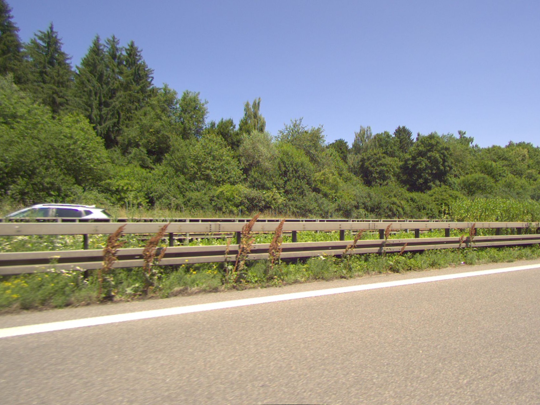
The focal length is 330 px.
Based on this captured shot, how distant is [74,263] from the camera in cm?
538

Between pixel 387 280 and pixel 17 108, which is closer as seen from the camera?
pixel 387 280

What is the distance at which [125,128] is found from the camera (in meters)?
48.9

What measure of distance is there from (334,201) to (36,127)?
30526 millimetres

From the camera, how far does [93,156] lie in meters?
32.6

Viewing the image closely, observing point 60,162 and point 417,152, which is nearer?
point 60,162

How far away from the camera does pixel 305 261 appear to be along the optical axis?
7.19 m

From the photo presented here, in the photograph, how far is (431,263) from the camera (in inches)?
322

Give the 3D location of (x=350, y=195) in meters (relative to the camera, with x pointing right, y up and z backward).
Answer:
(10.40, 0.83, -41.96)

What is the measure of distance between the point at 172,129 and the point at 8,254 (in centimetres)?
4096

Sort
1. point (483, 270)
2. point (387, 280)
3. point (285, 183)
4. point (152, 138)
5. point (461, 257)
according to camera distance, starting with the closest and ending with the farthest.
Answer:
point (387, 280), point (483, 270), point (461, 257), point (285, 183), point (152, 138)

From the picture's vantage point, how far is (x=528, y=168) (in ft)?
235

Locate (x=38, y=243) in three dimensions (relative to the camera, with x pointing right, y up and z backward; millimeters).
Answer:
(-4265, -737, -6473)

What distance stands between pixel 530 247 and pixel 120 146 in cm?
4720

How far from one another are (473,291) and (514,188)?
2839 inches

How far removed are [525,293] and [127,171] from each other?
3476 centimetres

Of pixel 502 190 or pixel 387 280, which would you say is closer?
pixel 387 280

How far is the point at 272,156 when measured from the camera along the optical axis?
1660 inches

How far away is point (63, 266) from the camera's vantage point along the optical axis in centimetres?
529

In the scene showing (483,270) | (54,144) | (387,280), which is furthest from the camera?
(54,144)

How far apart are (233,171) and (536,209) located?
29553 mm

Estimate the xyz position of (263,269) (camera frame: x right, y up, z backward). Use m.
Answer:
(-0.13, -1.24, -6.39)

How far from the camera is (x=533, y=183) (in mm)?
64043
